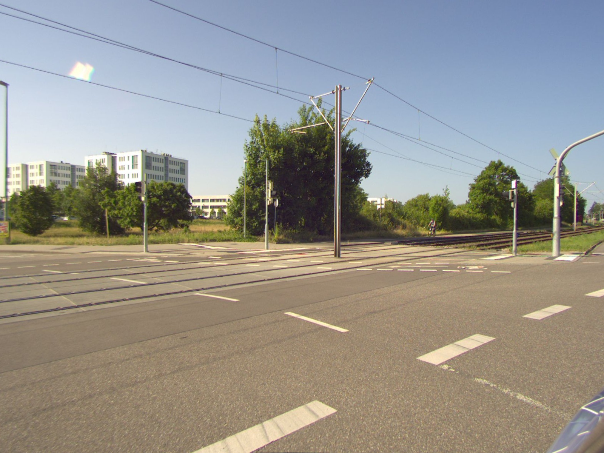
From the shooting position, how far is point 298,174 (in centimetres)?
2883

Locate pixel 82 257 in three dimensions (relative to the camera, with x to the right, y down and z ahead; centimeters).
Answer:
(-901, 122, 1515)

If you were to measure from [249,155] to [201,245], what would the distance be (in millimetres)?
9473

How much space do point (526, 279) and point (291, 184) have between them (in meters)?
20.5

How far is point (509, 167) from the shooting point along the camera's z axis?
211 ft

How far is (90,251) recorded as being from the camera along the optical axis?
1745 cm

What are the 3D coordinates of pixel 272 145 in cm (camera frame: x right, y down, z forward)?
(-213, -563, 2695)

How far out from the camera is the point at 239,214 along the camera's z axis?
89.3 feet

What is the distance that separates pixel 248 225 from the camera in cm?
2697

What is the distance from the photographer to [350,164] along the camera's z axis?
102 feet

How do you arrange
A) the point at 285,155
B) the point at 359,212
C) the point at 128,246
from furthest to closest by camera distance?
the point at 359,212 → the point at 285,155 → the point at 128,246

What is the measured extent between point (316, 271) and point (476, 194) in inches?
2189

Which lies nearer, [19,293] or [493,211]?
[19,293]

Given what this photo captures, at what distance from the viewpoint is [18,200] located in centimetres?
6122

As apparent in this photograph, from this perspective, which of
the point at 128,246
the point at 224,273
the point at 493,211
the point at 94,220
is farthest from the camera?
the point at 94,220

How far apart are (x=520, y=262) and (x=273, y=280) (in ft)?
31.1

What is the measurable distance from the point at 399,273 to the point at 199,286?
5.74 meters

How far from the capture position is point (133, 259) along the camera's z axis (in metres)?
14.3

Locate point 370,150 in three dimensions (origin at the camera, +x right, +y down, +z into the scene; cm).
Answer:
(570, -610, 3132)

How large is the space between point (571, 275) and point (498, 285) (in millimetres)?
3326

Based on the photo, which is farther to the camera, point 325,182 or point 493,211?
point 493,211

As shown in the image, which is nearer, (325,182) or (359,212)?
(325,182)

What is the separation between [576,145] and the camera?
16.8m
